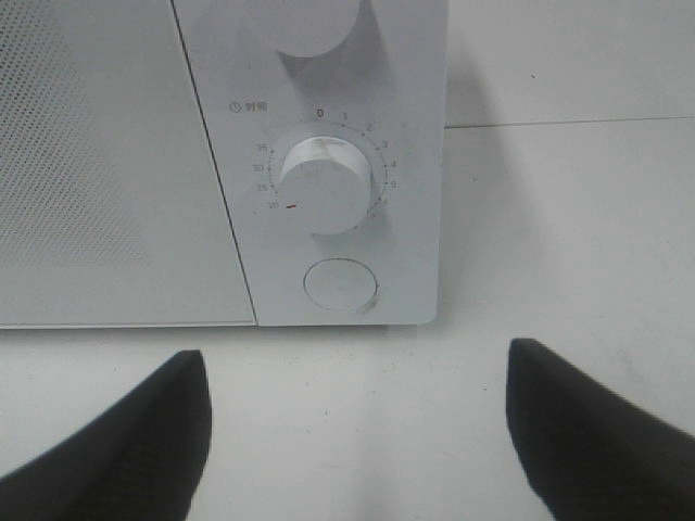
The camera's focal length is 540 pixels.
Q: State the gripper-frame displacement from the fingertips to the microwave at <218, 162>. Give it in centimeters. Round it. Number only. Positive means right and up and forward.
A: [-6, +3, +13]
